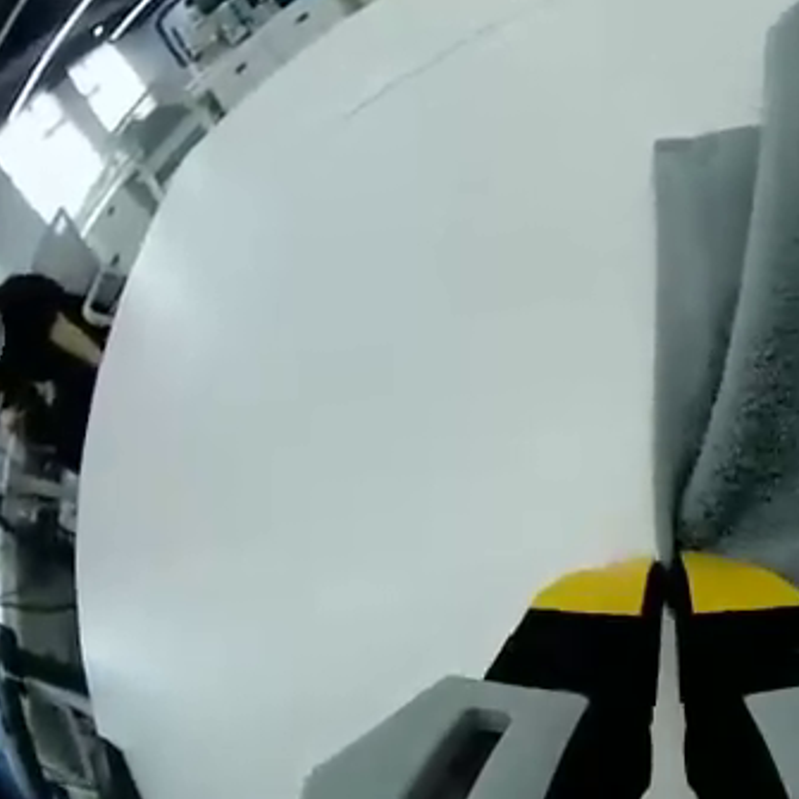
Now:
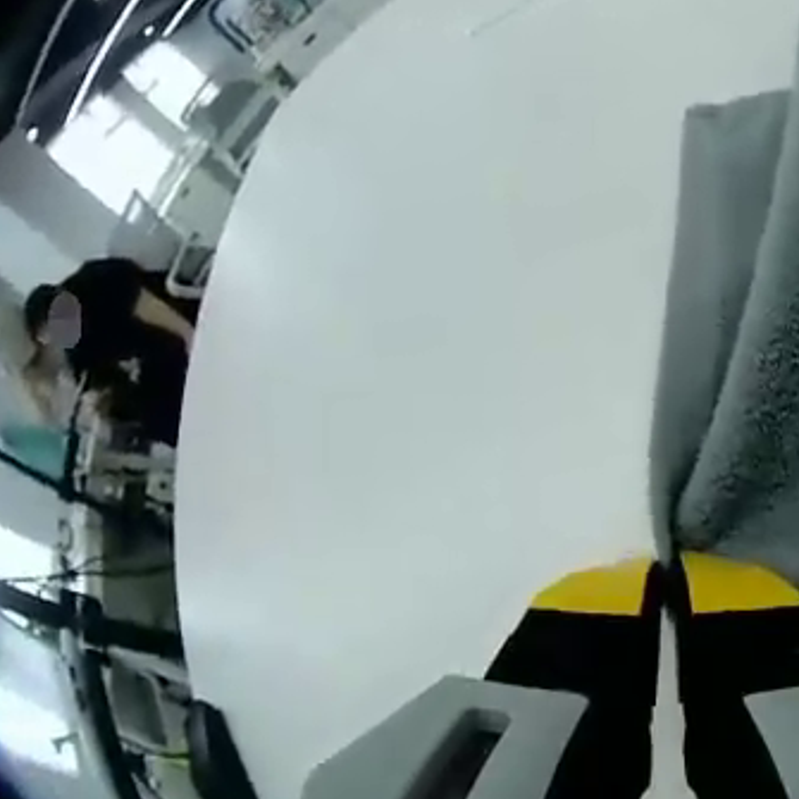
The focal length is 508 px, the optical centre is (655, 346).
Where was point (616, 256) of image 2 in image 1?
[395, 390]
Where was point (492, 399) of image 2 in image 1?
[297, 511]
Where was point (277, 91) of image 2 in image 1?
[206, 119]
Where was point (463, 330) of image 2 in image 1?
[282, 441]
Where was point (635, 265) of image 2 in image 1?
[408, 403]
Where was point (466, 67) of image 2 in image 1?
[332, 151]
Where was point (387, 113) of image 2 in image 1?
[266, 187]
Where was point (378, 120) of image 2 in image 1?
[257, 193]
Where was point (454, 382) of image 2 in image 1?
[273, 490]
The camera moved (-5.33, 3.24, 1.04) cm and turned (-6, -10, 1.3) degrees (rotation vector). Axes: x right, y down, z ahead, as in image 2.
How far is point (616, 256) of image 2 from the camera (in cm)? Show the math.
Match in image 1: (395, 390)
Lens distortion: too large to triangulate
Depth ≈ 18.2 cm
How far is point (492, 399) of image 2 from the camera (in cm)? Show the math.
Match in image 1: (297, 511)
Lens distortion: too large to triangulate
Depth ≈ 17.8 cm
